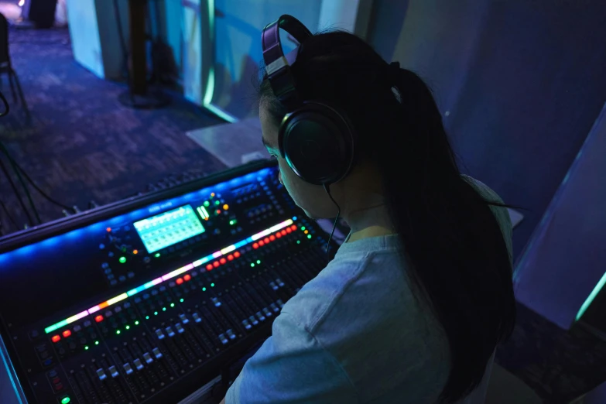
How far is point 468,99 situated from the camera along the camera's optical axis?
1793mm

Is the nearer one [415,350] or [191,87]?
[415,350]

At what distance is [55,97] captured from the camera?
364 centimetres

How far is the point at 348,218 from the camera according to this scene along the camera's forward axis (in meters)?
0.62

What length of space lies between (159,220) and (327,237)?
435 mm

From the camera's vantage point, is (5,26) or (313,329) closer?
(313,329)

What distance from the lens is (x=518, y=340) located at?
1.86 metres

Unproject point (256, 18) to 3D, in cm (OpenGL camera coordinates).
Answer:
(-36, 141, -304)

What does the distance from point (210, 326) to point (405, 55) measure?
164 cm

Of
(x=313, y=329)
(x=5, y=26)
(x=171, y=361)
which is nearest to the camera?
(x=313, y=329)

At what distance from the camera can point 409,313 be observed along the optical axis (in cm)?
49

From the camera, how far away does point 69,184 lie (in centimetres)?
256

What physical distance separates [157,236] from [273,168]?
1.24ft

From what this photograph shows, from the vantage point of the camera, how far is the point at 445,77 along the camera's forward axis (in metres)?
1.83

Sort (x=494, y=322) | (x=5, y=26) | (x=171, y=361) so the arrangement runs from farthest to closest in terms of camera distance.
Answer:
(x=5, y=26)
(x=171, y=361)
(x=494, y=322)

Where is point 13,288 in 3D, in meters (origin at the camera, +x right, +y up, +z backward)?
(-0.51, -0.15, -0.70)

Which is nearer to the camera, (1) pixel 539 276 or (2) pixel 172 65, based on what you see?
(1) pixel 539 276

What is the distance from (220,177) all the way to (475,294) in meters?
0.67

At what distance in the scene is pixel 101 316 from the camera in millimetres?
737

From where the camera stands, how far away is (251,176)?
107cm

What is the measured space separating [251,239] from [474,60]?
1.35 meters

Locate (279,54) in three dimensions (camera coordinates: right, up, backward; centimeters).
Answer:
(-3, 21, -56)

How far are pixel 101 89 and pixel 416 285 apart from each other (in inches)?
166
